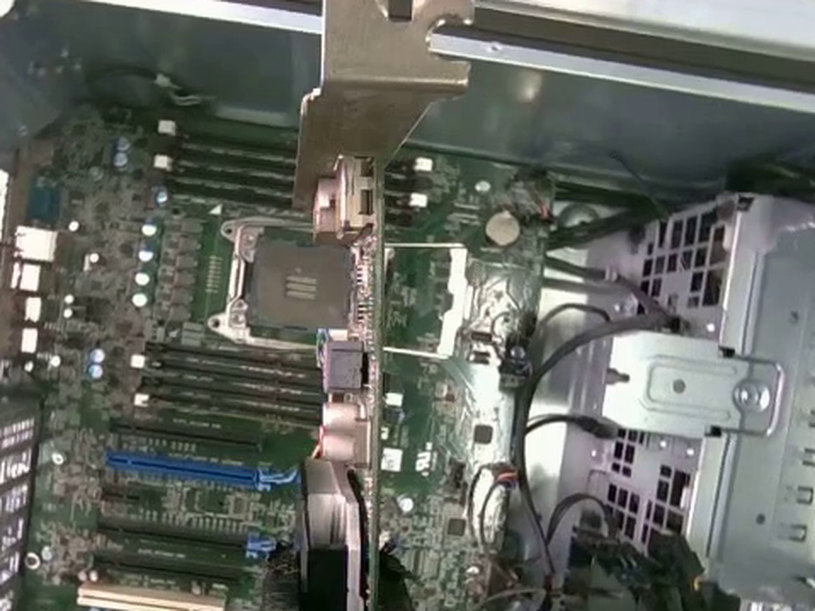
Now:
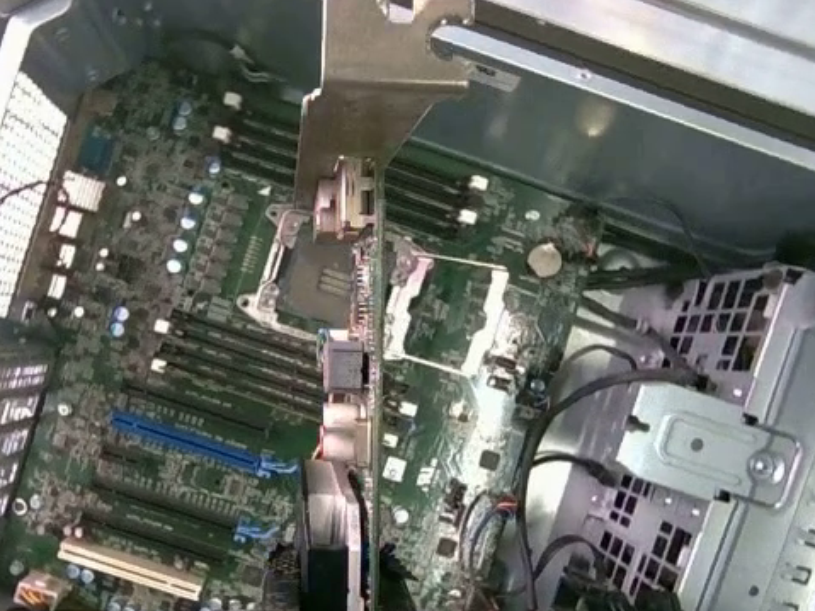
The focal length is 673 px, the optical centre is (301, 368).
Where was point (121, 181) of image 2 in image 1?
[73, 226]
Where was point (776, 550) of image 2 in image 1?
[775, 475]
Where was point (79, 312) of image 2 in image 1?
[55, 361]
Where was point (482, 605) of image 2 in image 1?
[500, 577]
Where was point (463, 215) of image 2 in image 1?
[414, 199]
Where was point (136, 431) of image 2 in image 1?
[133, 467]
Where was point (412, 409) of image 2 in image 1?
[398, 398]
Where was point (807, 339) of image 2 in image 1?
[769, 262]
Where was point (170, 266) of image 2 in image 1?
[137, 300]
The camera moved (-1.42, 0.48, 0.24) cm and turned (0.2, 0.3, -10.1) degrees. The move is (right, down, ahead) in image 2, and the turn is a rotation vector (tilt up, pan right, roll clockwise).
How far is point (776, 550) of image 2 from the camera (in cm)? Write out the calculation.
Match in image 1: (775, 475)
Lens distortion: small
Without the rotation = (775, 475) rotated by (-0.2, -0.3, 10.1) degrees = (744, 558)
Disparity in x = 744 - 776 = -32 px
Pixels from centre = 744 - 301 = 443 px
Depth = (focal length * move right - pixels from centre * move ahead) / disparity = (673 * (-1.42) - 443 * 0.24) / (-32) = (-955.66 - 106.32) / (-32) = -1061.98 / (-32) = 33.2 cm
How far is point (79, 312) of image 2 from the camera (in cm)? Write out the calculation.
Match in image 1: (55, 361)
Lens distortion: small
Without the rotation = (55, 361) rotated by (-0.2, -0.3, 10.1) degrees = (56, 320)
Disparity in x = 56 - 79 = -23 px
Pixels from centre = 56 - 301 = -245 px
Depth = (focal length * move right - pixels from centre * move ahead) / disparity = (673 * (-1.42) - (-245) * 0.24) / (-23) = (-955.66 - (-58.8)) / (-23) = -896.86 / (-23) = 39.0 cm
